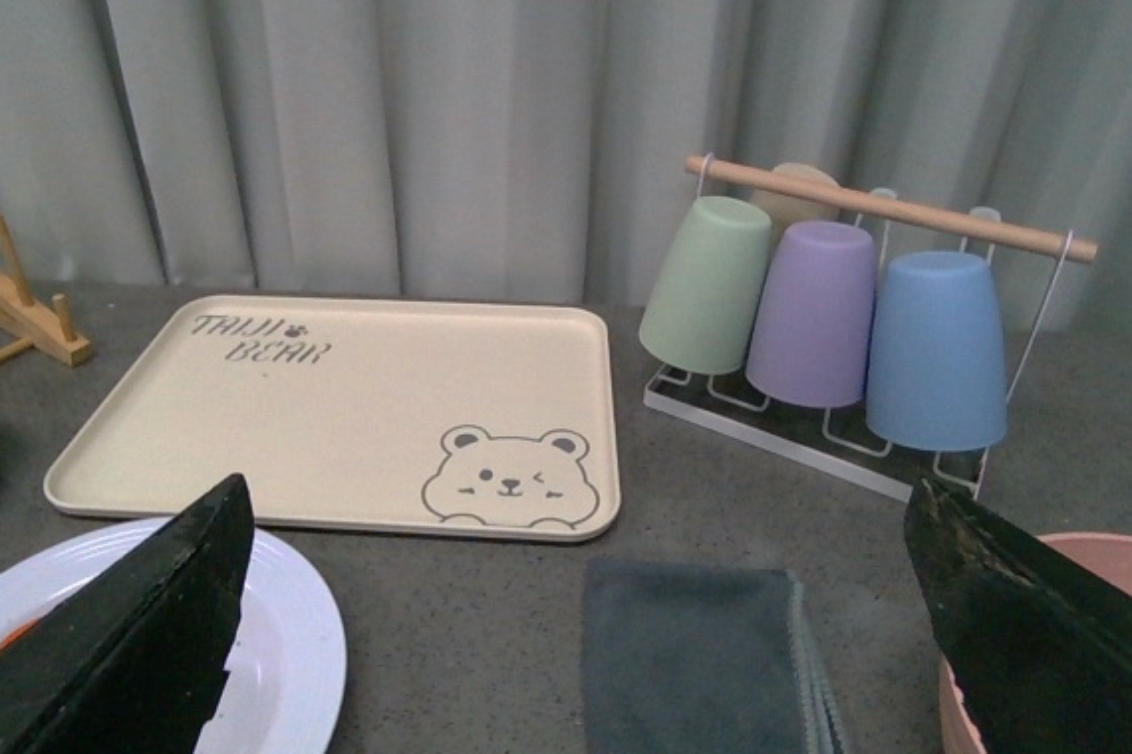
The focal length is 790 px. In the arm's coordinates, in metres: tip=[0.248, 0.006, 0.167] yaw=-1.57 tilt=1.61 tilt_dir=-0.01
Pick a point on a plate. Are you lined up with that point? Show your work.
Plate: at (271, 729)
Spot straight below the gripper: below the picture
Gap right in the picture ≈ -0.116 m
Gap up in the picture ≈ 0.151 m
Picture right, in the arm's axes = (cos(yaw), sin(yaw)) = (cos(-1.57), sin(-1.57)) = (0.001, -1.000)
Picture up, in the arm's axes = (-sin(yaw), cos(yaw)) = (1.000, 0.001)
Move = gap right * picture right + gap up * picture up = -0.116 * (0.001, -1.000) + 0.151 * (1.000, 0.001) = (0.151, 0.116) m
Target = tip + move = (0.248, 0.006) + (0.151, 0.116) = (0.399, 0.122) m
Length of the move = sqrt(0.151^2 + 0.116^2) = 0.190 m
Lined up (within 0.02 m)? 0.190 >= 0.02, so no
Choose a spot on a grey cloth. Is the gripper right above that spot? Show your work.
Grey cloth: at (704, 673)
Spot straight below the gripper: below the picture
Gap right in the picture ≈ 0.091 m
Gap up in the picture ≈ 0.190 m
Picture right, in the arm's axes = (cos(yaw), sin(yaw)) = (cos(-1.57), sin(-1.57)) = (0.001, -1.000)
Picture up, in the arm's axes = (-sin(yaw), cos(yaw)) = (1.000, 0.001)
Move = gap right * picture right + gap up * picture up = 0.091 * (0.001, -1.000) + 0.190 * (1.000, 0.001) = (0.190, -0.091) m
Target = tip + move = (0.248, 0.006) + (0.190, -0.091) = (0.438, -0.085) m
Length of the move = sqrt(0.190^2 + (-0.091)^2) = 0.211 m
Lined up (within 0.02 m)? 0.211 >= 0.02, so no
